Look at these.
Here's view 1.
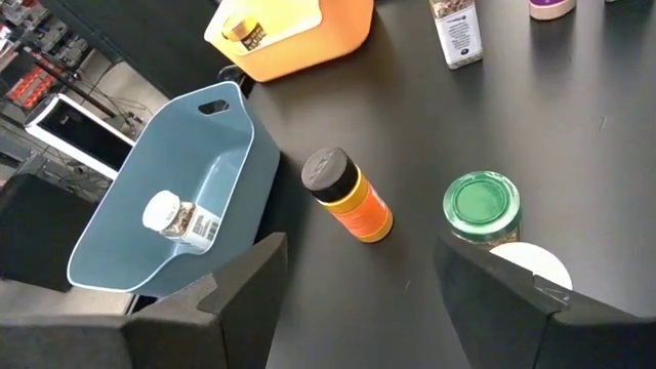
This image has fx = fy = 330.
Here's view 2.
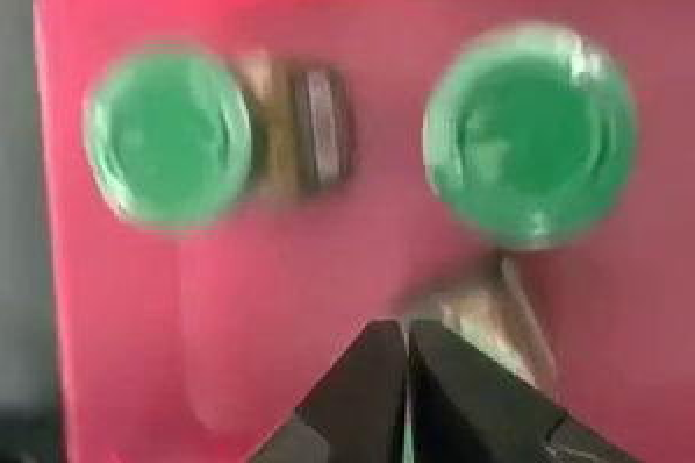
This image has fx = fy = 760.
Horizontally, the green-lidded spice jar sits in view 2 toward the left.
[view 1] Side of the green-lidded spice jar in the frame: right.
